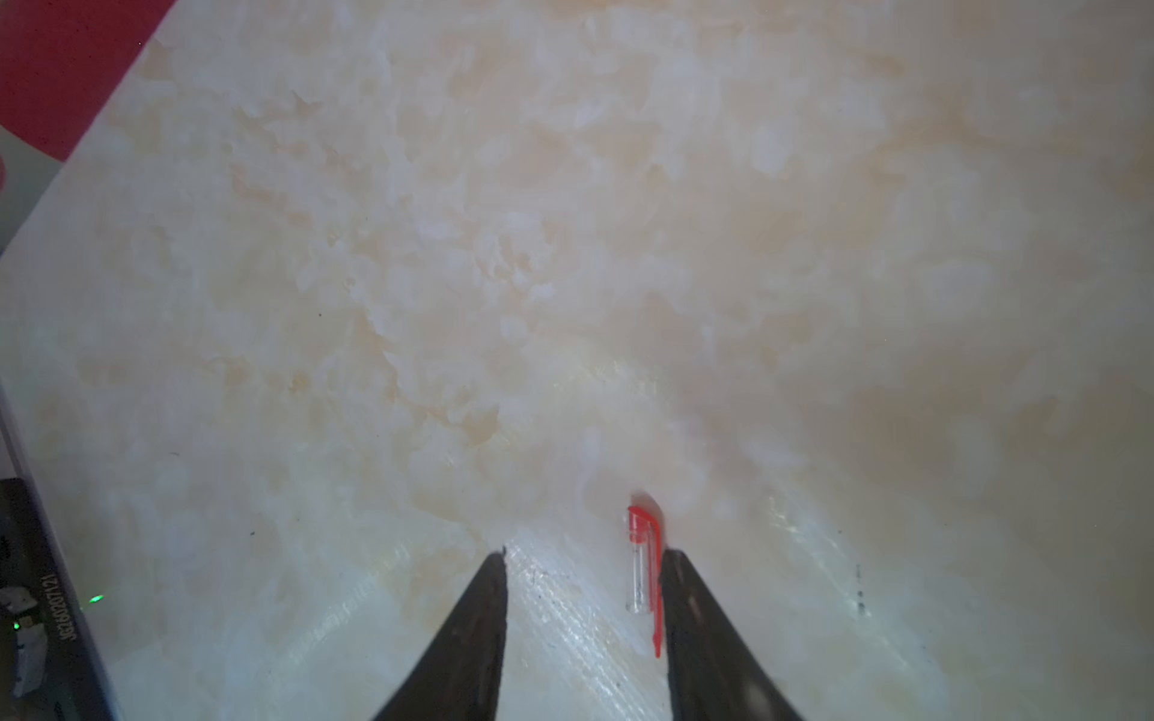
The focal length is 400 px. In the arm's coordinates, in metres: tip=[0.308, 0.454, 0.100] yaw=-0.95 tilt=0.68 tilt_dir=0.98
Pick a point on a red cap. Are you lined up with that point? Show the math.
Red cap: at (644, 563)
Where the gripper would land if lowered straight down: (629, 502)
Error right in the picture ≈ 0.006 m
Error up in the picture ≈ -0.021 m
Picture right, in the arm's axes = (cos(yaw), sin(yaw)) = (cos(-0.95), sin(-0.95)) = (0.582, -0.813)
Picture up, in the arm's axes = (-sin(yaw), cos(yaw)) = (0.813, 0.582)
Move = error right × picture right + error up × picture up = 0.006 × (0.582, -0.813) + (-0.021) × (0.813, 0.582) = (-0.014, -0.017) m
Target = tip + move = (0.308, 0.454) + (-0.014, -0.017) = (0.294, 0.437) m
Length of the move = √((-0.014)² + (-0.017)²) = 0.022 m
Lined up (within 0.02 m)? 0.022 ≥ 0.02, so no
